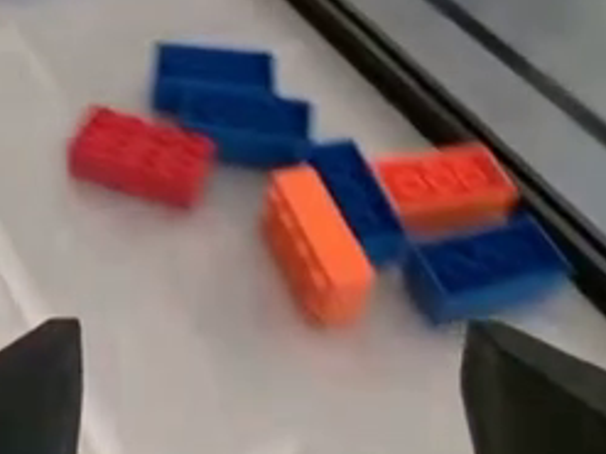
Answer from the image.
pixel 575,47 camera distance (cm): 218.8
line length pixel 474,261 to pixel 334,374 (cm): 8.1
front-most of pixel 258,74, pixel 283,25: pixel 258,74
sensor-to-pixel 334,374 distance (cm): 33.3
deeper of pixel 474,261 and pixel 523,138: pixel 523,138
